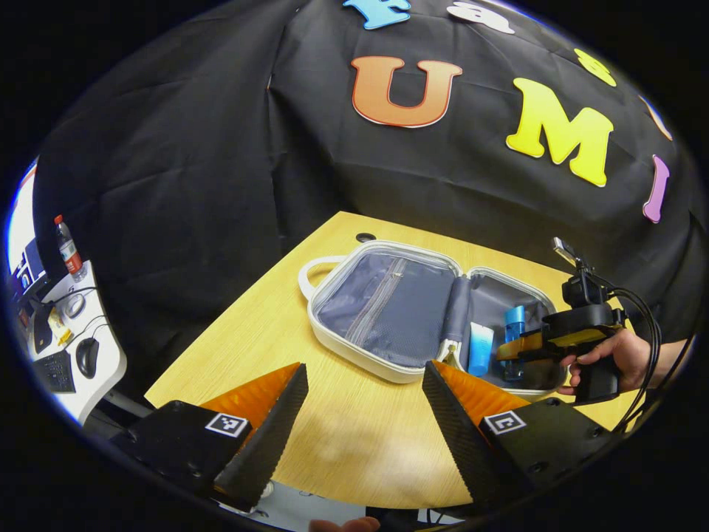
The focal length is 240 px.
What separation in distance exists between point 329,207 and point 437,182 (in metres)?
0.35

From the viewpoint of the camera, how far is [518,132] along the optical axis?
400 mm

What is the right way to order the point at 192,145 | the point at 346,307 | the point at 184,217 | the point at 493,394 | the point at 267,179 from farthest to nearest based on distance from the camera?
1. the point at 267,179
2. the point at 184,217
3. the point at 192,145
4. the point at 346,307
5. the point at 493,394

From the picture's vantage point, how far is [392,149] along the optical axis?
0.56 metres

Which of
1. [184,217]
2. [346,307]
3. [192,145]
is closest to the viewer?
[346,307]

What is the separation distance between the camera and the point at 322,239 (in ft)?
1.88

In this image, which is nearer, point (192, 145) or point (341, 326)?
point (341, 326)

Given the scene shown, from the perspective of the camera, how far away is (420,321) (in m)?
0.33

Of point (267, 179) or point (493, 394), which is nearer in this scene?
point (493, 394)

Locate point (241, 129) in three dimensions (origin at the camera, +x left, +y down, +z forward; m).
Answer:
(0.341, -0.456, 0.523)

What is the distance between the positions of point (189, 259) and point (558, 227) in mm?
1149

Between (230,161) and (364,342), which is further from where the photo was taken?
(230,161)

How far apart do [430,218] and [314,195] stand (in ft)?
1.22

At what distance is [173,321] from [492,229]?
1.18m

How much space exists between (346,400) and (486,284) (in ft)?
1.20

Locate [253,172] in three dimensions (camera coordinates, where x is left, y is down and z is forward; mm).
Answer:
(313, -324, 620)

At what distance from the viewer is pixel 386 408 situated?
24.2cm

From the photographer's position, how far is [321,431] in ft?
0.69

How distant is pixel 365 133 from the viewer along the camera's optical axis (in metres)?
0.56

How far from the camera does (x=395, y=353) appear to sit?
27.3 cm

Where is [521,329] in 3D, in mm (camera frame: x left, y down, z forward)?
(-259, 112, 287)

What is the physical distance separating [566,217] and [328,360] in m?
0.74

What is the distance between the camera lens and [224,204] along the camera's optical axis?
61.4 centimetres
